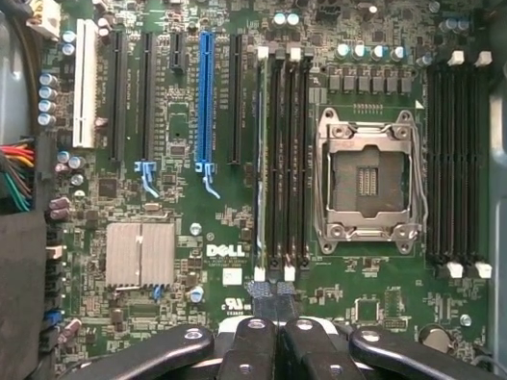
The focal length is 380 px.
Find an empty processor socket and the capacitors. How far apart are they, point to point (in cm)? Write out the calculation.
Empty processor socket: pixel (366, 176), depth ≈ 27.1 cm
Capacitors: pixel (290, 18), depth ≈ 26.6 cm
Offset in the image plane ≈ 12.4 cm
Depth offset = 27.1 - 26.6 = 0.5 cm
Straight-line distance = sqrt(offset in the image plane^2 + depth offset^2) = sqrt(12.4^2 + 0.5^2) = 12.4 cm
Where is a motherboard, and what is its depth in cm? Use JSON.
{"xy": [178, 124], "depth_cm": 26.8}
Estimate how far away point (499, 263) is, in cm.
26.6
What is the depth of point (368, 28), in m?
0.277
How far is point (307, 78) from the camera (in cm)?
26.8
